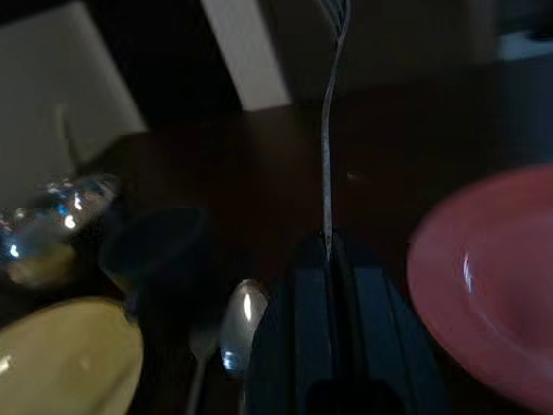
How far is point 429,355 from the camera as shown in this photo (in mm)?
74

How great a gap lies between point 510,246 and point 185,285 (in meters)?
0.240

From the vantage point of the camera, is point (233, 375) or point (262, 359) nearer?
point (262, 359)

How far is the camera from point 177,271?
34.7cm

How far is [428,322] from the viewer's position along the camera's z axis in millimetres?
257

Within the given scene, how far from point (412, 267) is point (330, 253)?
219mm

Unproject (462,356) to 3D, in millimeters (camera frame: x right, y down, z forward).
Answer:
(98, 78, 236)

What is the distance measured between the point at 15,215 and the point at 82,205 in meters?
0.074

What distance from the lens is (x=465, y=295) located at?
282mm

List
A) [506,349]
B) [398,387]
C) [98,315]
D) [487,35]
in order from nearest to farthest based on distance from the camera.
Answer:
[398,387], [506,349], [98,315], [487,35]

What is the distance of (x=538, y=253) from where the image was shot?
293 mm

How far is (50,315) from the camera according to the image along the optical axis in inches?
15.38

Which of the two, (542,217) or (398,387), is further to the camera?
(542,217)

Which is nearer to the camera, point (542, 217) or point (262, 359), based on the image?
point (262, 359)

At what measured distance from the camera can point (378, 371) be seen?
7.0cm

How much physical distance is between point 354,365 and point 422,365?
0.036 ft

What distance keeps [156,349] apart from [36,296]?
189 millimetres

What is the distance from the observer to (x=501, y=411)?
0.227 metres

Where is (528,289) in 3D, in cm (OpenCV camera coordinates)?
(15.6, 5.0, 27.5)

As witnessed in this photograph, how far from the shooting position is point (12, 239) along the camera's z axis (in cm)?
45.4

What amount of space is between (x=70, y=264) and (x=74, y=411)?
0.158 meters

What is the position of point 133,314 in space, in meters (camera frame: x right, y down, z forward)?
(-0.109, 0.081, 0.341)

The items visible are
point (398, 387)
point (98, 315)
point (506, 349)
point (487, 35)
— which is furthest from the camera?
point (487, 35)
